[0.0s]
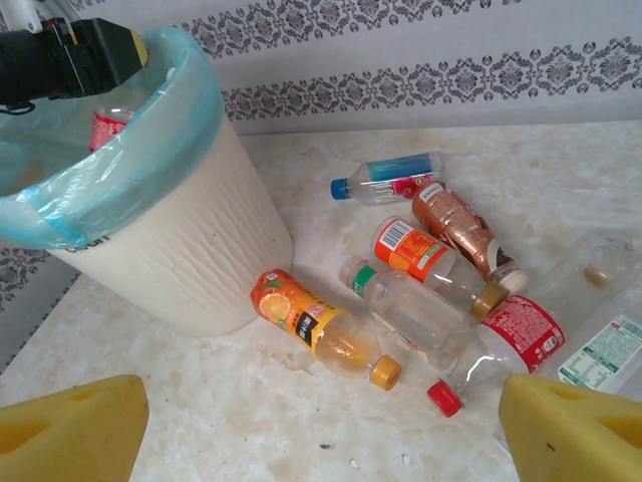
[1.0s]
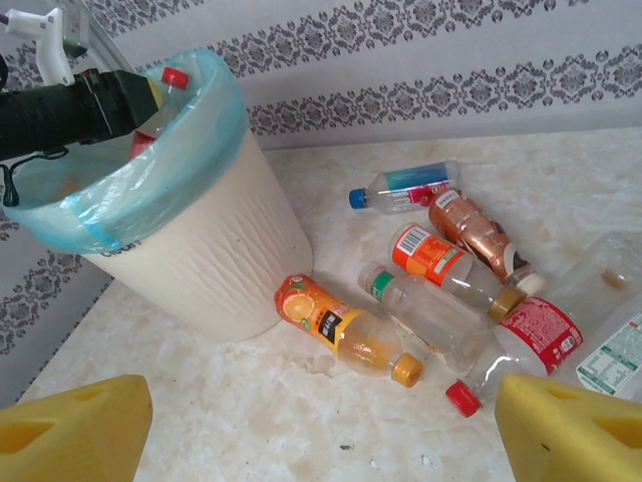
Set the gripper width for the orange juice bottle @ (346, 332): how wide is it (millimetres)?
56
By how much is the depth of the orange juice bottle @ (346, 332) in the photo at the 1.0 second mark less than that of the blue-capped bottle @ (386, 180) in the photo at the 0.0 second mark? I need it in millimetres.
109
